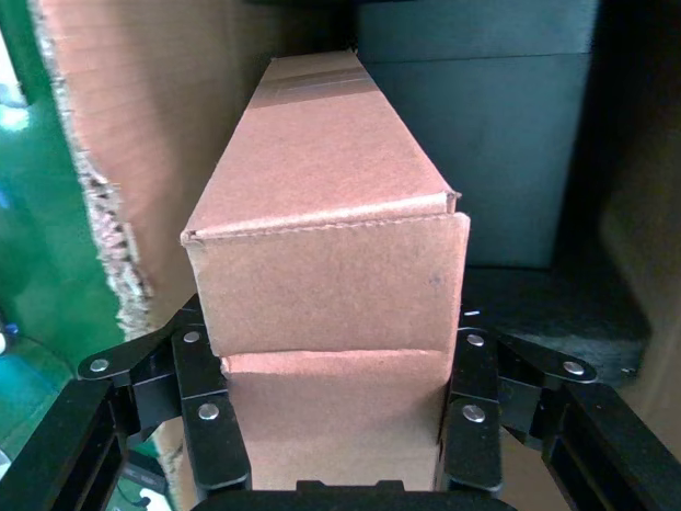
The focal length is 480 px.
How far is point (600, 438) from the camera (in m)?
0.10
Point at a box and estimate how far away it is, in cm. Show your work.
Location: (324, 238)
Endpoints: (194, 270), (462, 270)
Size in the image = 462 - 194 = 268 px
Actual size ~ 5.7 cm
Depth = focal length * actual size / size in the image = 480 * 5.7 / 268 = 10.2 cm
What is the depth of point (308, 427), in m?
0.12
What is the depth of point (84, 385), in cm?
10.9
